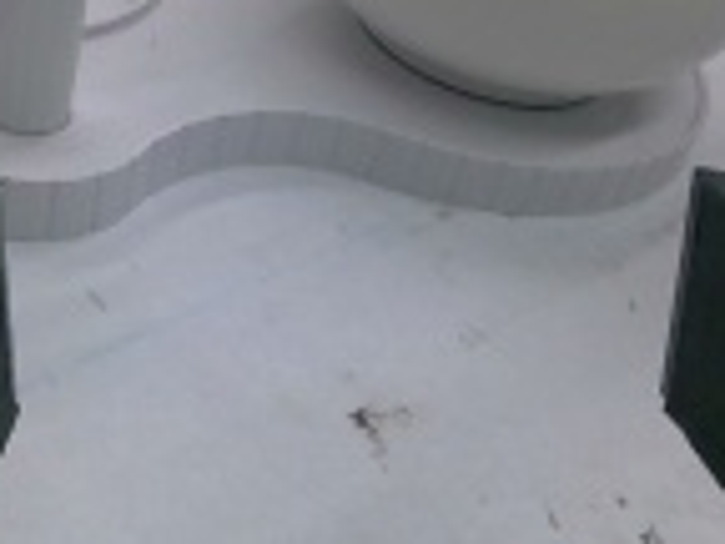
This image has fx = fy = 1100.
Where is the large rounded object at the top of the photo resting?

It is on top of the flat base, toward the right.

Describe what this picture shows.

A blurry close-up shows a pale, wavy-edged base holding a rounded object and an upright piece, on a scuffed white surface between two dark gripper fingers.

Tell me if the white stand at (314, 148) is nearer to the camera than 430 mm. Yes or no?

Yes

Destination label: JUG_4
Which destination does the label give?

The label gives JUG_4 as the destination.

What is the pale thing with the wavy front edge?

A flat base or stand

Please verify whether the lens is less than 430 mm from the surface at (62, 496). Yes or no?

Yes

Please give distance of the surface at (304, 118) from the white stand at (314, 148). No need to be exact. Tell me briefly.

roughly 8 mm

